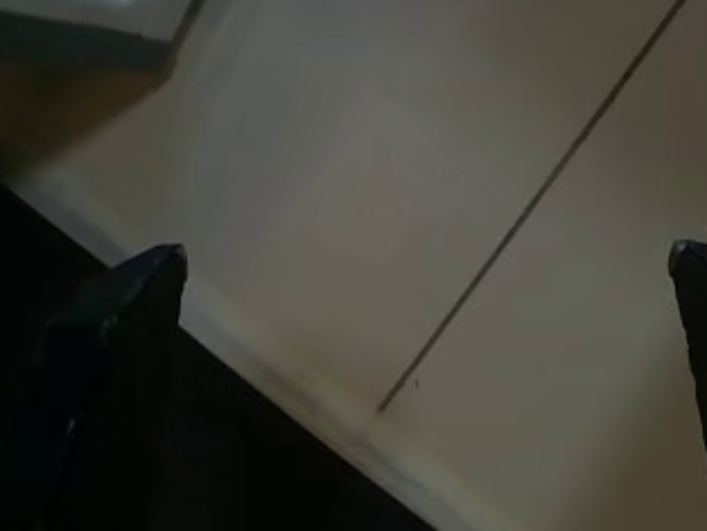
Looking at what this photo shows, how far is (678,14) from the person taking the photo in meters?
0.635

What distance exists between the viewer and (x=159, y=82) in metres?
0.719

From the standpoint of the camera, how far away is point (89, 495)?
0.250 feet

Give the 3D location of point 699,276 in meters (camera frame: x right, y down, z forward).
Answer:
(0.038, 0.001, 0.101)

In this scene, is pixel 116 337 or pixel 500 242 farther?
pixel 500 242

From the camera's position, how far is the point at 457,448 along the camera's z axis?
70.8 cm

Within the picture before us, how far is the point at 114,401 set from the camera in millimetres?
82

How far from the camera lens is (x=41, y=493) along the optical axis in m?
0.071

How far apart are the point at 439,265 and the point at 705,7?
26.6cm

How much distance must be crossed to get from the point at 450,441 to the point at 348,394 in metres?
0.085

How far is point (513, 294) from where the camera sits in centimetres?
69.0

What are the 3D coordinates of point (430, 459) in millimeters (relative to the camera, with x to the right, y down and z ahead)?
(59, 146, 712)

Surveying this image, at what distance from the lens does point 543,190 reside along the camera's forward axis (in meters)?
0.673

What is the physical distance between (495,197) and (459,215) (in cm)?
3.0

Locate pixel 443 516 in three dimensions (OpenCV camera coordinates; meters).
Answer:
(0.069, 0.188, 0.710)

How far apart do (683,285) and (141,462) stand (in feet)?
0.206

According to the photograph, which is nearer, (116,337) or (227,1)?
(116,337)

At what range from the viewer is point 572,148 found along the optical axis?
664 mm
